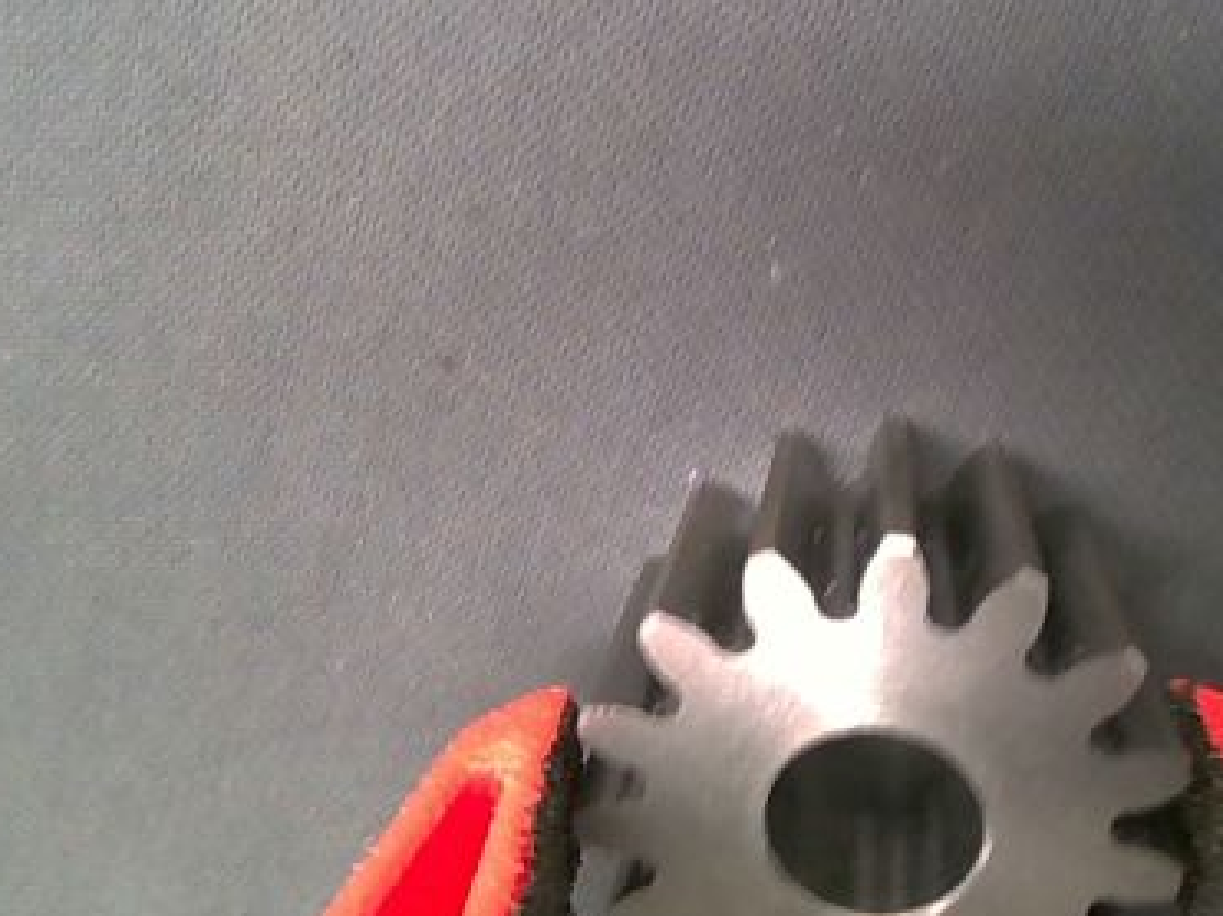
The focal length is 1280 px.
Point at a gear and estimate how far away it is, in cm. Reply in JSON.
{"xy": [862, 808], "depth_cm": 9.6}
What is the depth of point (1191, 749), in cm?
8.6
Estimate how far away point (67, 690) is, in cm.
12.1
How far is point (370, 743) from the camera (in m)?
0.119
